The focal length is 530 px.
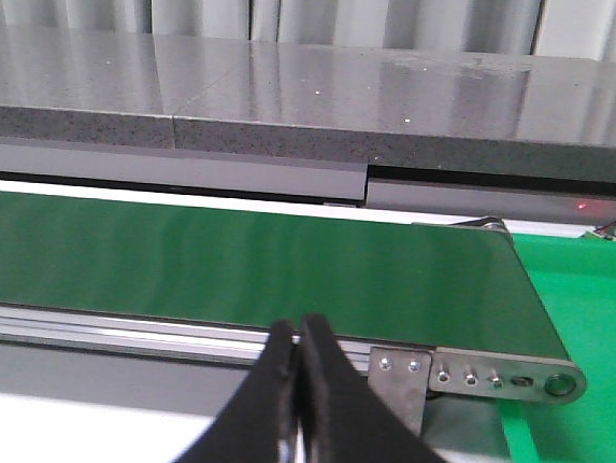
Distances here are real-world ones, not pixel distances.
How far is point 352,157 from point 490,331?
0.31 meters

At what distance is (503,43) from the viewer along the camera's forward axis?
113.2cm

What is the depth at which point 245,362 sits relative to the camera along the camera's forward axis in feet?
1.05

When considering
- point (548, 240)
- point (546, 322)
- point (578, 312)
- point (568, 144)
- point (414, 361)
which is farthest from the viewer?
point (568, 144)

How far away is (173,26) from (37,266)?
101.1cm

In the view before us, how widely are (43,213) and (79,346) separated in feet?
0.46

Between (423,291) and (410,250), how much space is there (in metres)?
0.05

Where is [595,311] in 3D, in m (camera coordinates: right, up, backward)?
(0.240, -0.067, -0.456)

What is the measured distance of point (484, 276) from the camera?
368 mm

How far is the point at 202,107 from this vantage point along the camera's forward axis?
24.71 inches

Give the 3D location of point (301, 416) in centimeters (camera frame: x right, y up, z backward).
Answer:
(-0.1, -3.2, -9.3)

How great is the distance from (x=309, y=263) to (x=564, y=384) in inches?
6.65

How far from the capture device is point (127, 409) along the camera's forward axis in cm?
34.0

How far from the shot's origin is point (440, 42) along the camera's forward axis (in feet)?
3.90

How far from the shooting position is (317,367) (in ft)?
0.30

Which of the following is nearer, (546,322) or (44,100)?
(546,322)

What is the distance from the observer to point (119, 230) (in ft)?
1.31

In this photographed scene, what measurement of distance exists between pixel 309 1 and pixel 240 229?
92.4cm

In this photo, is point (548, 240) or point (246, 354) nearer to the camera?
point (246, 354)

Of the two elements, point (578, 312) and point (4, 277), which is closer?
point (4, 277)

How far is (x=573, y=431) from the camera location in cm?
33.8

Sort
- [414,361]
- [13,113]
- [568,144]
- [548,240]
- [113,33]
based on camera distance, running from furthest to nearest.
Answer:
1. [113,33]
2. [13,113]
3. [568,144]
4. [548,240]
5. [414,361]

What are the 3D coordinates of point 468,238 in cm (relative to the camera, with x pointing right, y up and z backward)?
(12.4, -0.5, -41.4)
